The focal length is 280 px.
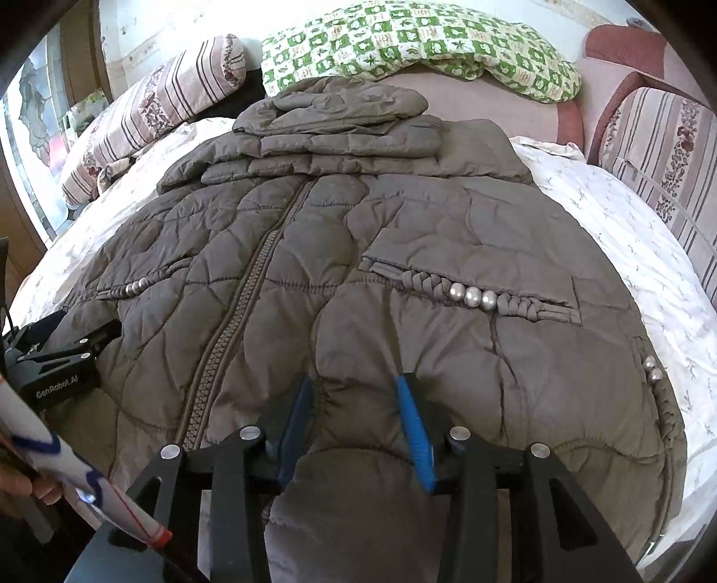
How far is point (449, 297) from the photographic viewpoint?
141 mm

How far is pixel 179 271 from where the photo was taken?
0.564 feet

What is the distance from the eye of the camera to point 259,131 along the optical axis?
0.909ft

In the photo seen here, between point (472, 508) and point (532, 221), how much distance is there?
0.21m

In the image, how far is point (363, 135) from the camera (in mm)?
258

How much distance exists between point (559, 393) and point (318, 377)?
110 millimetres

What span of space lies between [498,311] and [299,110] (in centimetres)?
31.5

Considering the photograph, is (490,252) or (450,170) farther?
(450,170)

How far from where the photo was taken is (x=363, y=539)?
2.65 inches

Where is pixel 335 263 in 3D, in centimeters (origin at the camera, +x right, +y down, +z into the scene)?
(-1.1, -2.7, 16.4)

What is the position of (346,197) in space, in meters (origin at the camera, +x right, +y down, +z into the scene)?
(-0.007, -0.098, 0.227)

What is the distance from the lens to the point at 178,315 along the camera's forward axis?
5.46 inches

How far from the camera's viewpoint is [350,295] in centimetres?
14.5

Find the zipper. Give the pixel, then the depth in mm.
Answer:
(251, 278), 158 mm

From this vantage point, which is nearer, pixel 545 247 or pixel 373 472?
pixel 373 472

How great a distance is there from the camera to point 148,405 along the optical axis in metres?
0.10

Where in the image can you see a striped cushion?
[659,148]

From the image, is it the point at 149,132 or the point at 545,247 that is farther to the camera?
the point at 149,132

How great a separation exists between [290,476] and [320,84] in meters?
0.50
